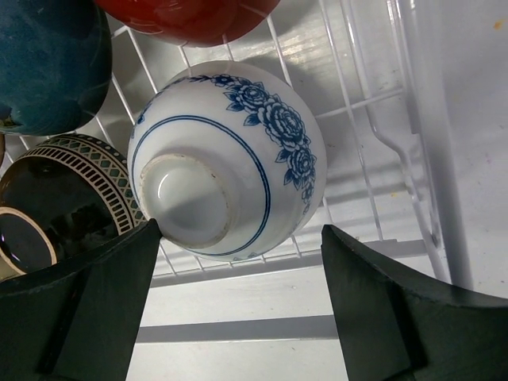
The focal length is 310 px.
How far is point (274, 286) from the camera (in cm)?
28.1
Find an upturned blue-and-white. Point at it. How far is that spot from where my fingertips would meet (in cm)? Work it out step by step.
Where the fingertips would meet: at (240, 229), depth ≈ 14.9 cm
Upturned blue-and-white: at (238, 150), depth ≈ 13.6 cm
Ahead = object depth - fingertip depth = 13.6 - 14.9 = -1.3 cm
Right of the fingertips ≈ 0.0 cm
Down from the fingertips ≈ -3.6 cm
Straight-line distance = sqrt(ahead^2 + right^2 + down^2) = sqrt((-1.3)^2 + 0.0^2 + (-3.6)^2) = 3.8 cm
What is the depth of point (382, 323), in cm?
8.0
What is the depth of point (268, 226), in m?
0.153
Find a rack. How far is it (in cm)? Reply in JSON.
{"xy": [349, 119], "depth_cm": 20.4}
